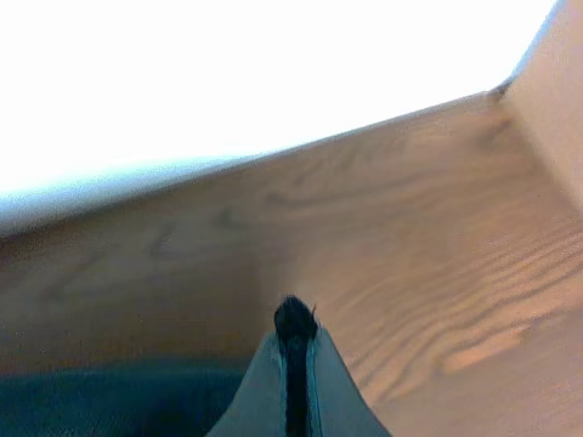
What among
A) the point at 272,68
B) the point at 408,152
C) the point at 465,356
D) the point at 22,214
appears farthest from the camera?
the point at 408,152

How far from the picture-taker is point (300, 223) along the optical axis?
1.702ft

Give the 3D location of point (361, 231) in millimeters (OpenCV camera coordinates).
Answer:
(91, 17, 513)

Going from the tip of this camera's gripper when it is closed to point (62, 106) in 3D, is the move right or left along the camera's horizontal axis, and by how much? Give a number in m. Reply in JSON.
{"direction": "left", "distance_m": 0.216}

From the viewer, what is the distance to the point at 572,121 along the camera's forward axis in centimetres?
49.2

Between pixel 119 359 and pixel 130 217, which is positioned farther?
pixel 130 217

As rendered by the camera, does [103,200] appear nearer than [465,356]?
No

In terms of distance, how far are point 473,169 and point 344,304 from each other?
26.8cm

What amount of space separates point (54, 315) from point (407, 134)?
1.724ft

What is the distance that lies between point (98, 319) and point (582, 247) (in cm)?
61.0

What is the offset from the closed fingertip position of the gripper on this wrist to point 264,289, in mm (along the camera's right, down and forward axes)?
(-34, 52, 389)

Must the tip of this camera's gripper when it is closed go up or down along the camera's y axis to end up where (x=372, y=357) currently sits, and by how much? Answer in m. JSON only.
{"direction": "down", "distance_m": 0.124}

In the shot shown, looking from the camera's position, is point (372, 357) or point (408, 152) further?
point (408, 152)

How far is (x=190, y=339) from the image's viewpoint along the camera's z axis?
46.0 centimetres

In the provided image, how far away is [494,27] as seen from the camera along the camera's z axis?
468 millimetres

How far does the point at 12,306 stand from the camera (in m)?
0.480

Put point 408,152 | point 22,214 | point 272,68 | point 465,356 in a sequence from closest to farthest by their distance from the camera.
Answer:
1. point 272,68
2. point 465,356
3. point 22,214
4. point 408,152

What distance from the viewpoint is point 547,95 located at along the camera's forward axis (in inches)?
20.29

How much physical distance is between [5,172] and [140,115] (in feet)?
0.522

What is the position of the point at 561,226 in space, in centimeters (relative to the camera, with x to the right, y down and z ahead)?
(35.5, 1.0, 51.0)

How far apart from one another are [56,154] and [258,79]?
0.756ft

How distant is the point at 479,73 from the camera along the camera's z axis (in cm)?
54.4

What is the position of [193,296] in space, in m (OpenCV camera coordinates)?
(-0.119, 0.095, 0.481)

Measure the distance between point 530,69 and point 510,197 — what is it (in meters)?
0.175

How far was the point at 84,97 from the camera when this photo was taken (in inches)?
14.58

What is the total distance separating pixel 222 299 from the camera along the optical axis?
479 millimetres

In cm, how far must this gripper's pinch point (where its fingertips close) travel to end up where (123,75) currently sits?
35.1
